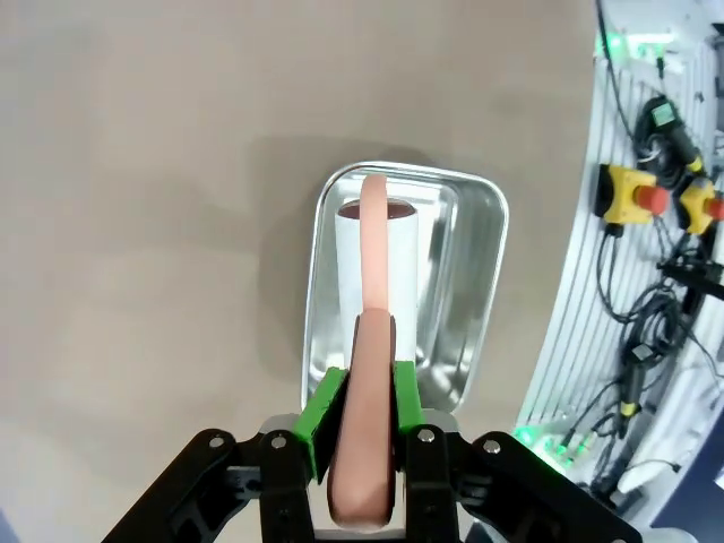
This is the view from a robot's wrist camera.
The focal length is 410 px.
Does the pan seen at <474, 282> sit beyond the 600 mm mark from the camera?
nope
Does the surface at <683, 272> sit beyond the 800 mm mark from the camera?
nope
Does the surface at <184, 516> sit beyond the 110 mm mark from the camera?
nope
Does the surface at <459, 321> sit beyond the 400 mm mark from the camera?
nope
